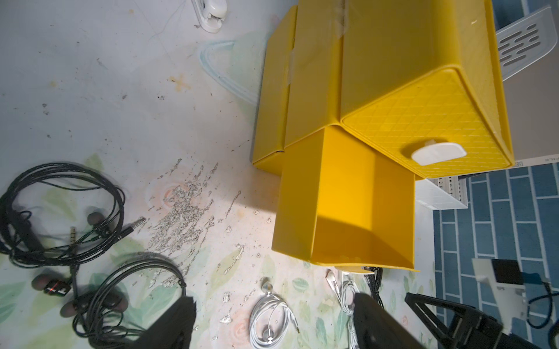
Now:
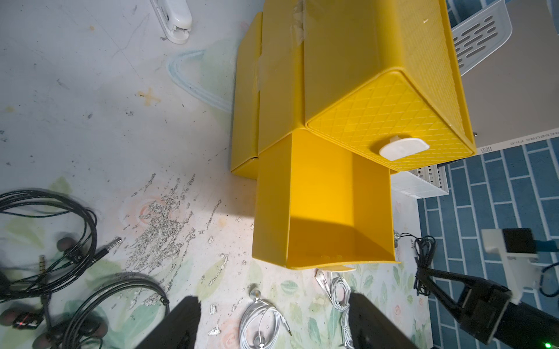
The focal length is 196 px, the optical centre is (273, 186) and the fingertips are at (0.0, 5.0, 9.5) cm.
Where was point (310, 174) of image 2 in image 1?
[336, 173]
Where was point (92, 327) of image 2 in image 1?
[115, 301]
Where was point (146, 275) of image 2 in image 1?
[166, 257]
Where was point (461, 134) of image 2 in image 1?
[502, 143]
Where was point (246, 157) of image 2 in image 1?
[270, 150]
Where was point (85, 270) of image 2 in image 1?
[111, 245]
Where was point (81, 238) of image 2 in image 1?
[110, 214]
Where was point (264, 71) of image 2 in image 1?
[295, 65]
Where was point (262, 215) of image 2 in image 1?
[285, 210]
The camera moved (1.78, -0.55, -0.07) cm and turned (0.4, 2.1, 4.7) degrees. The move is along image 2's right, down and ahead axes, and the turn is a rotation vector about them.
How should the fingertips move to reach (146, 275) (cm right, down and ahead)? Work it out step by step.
In image 1: (166, 257)
Lens distortion: small
Without the rotation = (166, 257) rotated by (-0.4, -2.1, -4.7) degrees = (163, 269)
Parallax in x = 163 - 146 = 17 px
Pixels from centre = 163 - 273 = -110 px
Depth = (focal length * move right - pixels from centre * move ahead) / parallax = (196 * 1.78 - (-110) * (-0.07)) / 17 = (348.88 - 7.7) / 17 = 341.18 / 17 = 20.1 cm
Right of the camera ≈ -13.0 cm
Down from the camera ≈ 8.5 cm
Offset = (right, down, depth) - fingertips = (-13.0, 8.5, 20.1) - (0.0, 5.0, 9.5) = (-13.0, 3.5, 10.6) cm
Between the fingers? no
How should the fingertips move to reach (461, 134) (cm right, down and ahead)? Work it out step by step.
In image 1: (502, 143)
Lens distortion: small
Without the rotation = (502, 143) rotated by (-0.4, -2.1, -4.7) degrees = (481, 129)
Parallax in x = 481 - 461 = 20 px
Pixels from centre = 481 - 273 = 208 px
Depth = (focal length * move right - pixels from centre * move ahead) / parallax = (196 * 1.78 - 208 * (-0.07)) / 20 = (348.88 - (-14.56)) / 20 = 363.44 / 20 = 18.2 cm
Right of the camera ≈ 17.5 cm
Down from the camera ≈ -4.6 cm
Offset = (right, down, depth) - fingertips = (17.5, -4.6, 18.2) - (0.0, 5.0, 9.5) = (17.5, -9.6, 8.7) cm
Between the fingers? no
